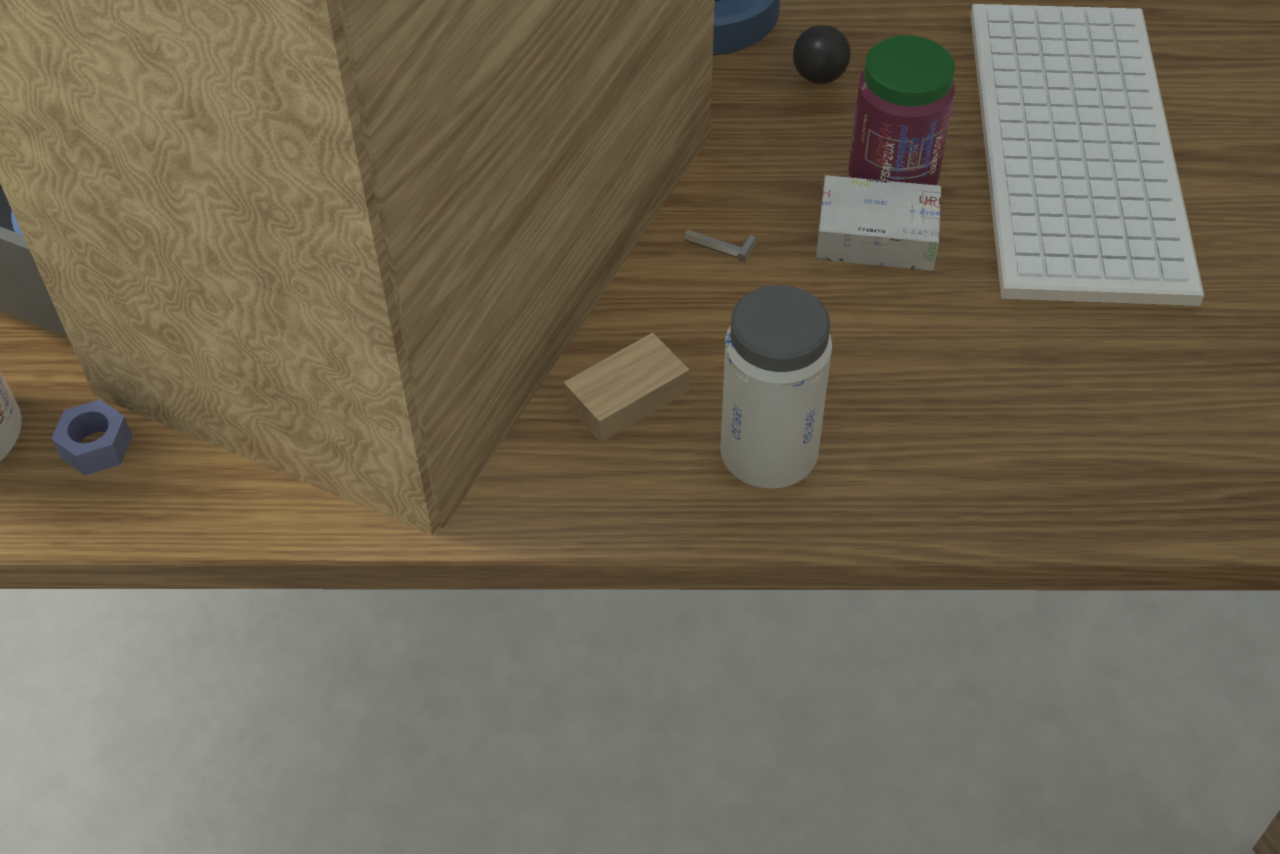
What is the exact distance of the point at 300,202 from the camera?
0.76 meters

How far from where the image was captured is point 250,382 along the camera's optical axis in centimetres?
91.0

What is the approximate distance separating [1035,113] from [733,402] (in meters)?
0.39

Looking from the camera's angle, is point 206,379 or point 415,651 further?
point 415,651

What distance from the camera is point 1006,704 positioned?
6.341 ft

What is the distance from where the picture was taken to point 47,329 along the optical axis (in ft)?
3.45

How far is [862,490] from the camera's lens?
0.96 meters

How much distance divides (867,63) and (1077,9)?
0.879 feet

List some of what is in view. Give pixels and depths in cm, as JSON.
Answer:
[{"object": "block", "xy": [626, 387], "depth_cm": 98.8}, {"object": "ball", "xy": [821, 54], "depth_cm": 116.5}]

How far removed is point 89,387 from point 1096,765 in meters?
1.31

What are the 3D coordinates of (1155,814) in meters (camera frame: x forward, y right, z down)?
(1.843, 0.596, 0.448)

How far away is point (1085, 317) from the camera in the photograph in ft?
3.44

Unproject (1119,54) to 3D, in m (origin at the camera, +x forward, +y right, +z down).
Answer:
(1.191, 0.358, -0.278)

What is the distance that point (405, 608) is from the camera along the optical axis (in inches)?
79.76

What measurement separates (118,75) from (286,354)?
18.1 cm

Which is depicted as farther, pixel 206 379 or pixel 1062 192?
pixel 1062 192

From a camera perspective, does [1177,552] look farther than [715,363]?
No

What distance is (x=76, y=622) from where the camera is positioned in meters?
2.02
